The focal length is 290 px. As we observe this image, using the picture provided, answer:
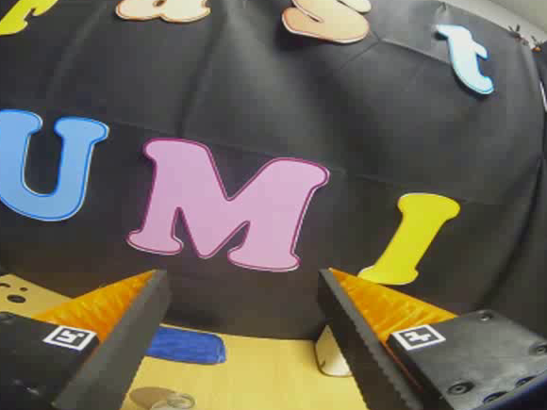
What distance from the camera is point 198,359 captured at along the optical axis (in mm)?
595

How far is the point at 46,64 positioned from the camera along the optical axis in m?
0.434

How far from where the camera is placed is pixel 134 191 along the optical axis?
539 millimetres

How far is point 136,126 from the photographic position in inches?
19.92

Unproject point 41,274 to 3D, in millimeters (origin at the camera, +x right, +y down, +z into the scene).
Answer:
(-645, 251, 577)

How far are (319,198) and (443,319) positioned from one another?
1.646ft

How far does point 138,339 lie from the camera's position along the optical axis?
91 millimetres

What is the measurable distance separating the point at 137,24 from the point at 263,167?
0.469 m

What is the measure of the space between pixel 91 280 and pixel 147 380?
334 mm

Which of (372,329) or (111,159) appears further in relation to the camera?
(111,159)

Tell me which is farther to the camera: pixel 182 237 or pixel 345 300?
pixel 182 237

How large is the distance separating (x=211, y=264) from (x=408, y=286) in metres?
0.524

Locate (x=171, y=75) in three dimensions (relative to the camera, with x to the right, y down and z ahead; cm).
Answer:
(-20.0, -29.1, 48.8)

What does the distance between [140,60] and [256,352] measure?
35.12 inches

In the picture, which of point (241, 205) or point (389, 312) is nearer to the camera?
point (389, 312)

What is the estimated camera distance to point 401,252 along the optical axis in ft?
2.104

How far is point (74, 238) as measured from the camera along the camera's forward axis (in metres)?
0.562

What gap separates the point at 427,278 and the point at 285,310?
1.336 feet

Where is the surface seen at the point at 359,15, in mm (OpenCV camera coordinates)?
(219, -485, 489)

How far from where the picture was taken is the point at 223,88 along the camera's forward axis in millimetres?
506

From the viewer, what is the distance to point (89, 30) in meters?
0.434
